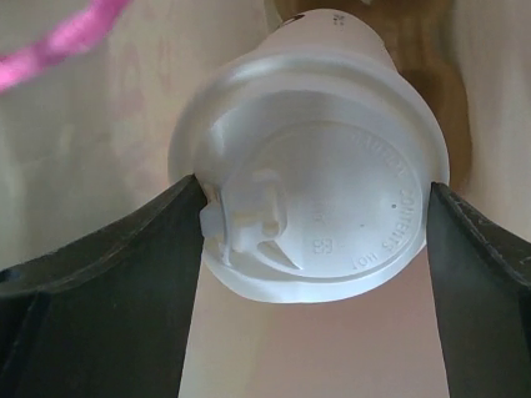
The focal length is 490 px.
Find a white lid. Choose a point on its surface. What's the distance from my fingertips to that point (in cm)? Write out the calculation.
Where the fingertips would meet: at (321, 191), depth ≈ 14.9 cm
White lid: at (315, 154), depth ≈ 13.9 cm
Forward = object depth − fingertip depth = 13.9 − 14.9 = -1.0 cm
Right of the fingertips ≈ -0.1 cm
Down from the fingertips ≈ -1.2 cm
Straight-line distance = √(forward² + right² + down²) = √((-1.0)² + (-0.1)² + (-1.2)²) = 1.6 cm
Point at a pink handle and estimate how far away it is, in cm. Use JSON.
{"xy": [85, 29], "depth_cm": 7.8}
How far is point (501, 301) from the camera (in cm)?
7.8
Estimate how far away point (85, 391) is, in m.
0.073
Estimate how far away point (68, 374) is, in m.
0.068
